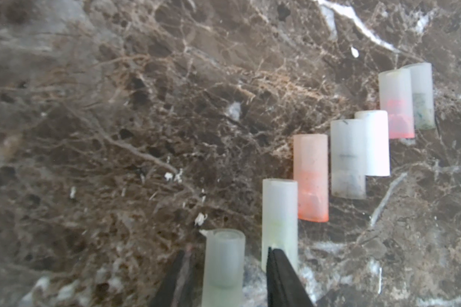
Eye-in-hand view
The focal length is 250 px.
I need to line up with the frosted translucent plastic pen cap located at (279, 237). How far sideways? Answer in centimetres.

right 2.0cm

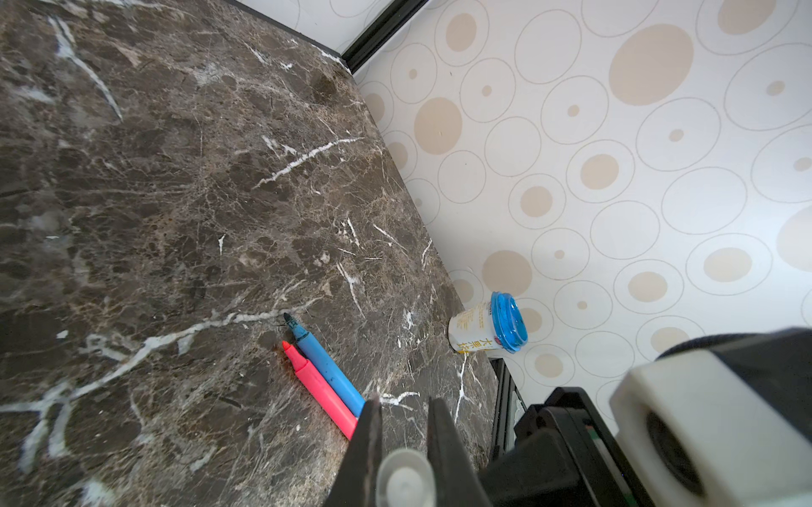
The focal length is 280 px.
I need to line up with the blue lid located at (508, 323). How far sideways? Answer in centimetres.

right 16.7cm

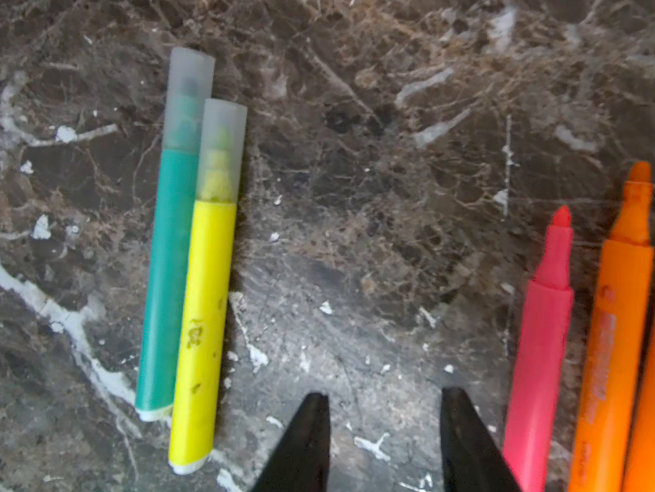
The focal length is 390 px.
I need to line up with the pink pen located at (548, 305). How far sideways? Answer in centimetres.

right 5.5cm

